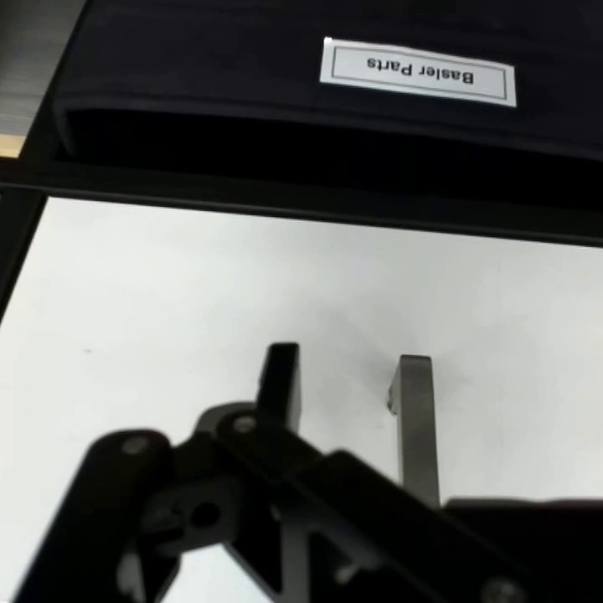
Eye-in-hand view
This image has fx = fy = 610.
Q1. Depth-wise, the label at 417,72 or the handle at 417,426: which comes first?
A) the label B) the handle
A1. B

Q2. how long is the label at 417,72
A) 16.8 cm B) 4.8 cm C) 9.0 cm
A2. C

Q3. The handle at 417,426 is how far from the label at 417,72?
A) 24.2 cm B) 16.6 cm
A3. B

